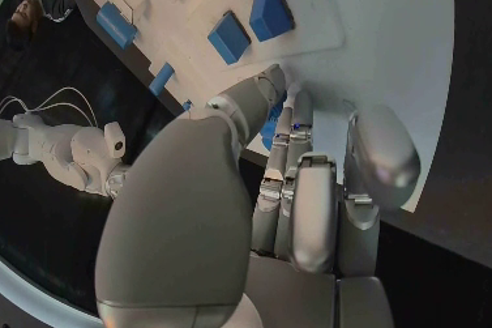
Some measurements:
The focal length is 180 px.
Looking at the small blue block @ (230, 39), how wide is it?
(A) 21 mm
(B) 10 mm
A
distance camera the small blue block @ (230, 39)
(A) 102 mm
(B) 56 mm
A
